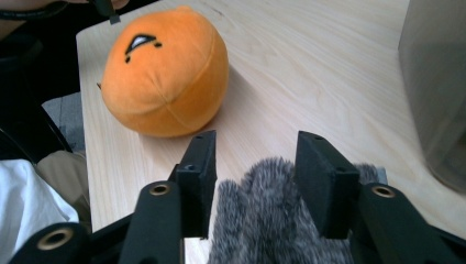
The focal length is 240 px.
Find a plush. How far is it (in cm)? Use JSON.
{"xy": [165, 77], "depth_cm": 18.1}
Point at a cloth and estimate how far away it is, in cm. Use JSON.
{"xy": [264, 215], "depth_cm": 14.8}
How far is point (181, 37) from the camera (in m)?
0.20
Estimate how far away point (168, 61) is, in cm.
18.4
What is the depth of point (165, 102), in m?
0.19
